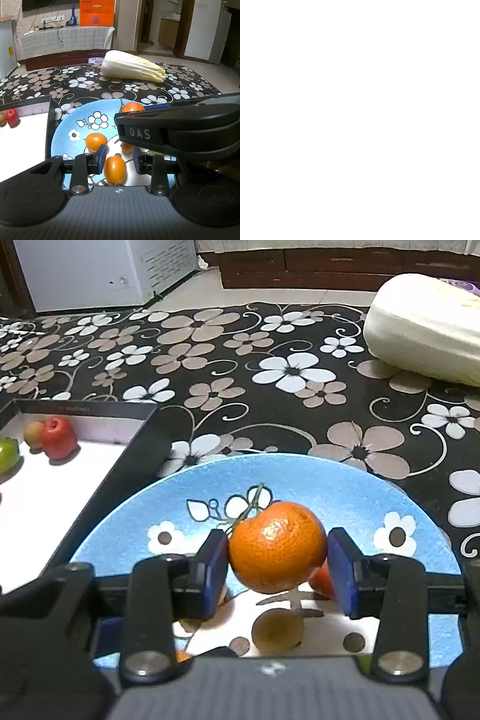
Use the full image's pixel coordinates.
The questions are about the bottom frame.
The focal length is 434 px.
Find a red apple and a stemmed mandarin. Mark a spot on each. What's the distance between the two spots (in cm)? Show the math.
Red apple: pixel (58, 436), depth ~ 32.6 cm
Stemmed mandarin: pixel (277, 545), depth ~ 13.3 cm
Offset in the image plane ~ 18.3 cm
Depth offset = 32.6 - 13.3 = 19.3 cm
Distance = sqrt(offset in the image plane**2 + depth offset**2) = sqrt(18.3**2 + 19.3**2) = 26.6 cm
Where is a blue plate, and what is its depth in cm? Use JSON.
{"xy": [129, 526], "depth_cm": 24.4}
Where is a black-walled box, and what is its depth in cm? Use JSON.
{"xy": [146, 438], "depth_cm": 29.9}
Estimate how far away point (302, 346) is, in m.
0.45
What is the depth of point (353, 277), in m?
1.70
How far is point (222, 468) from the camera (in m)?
0.27
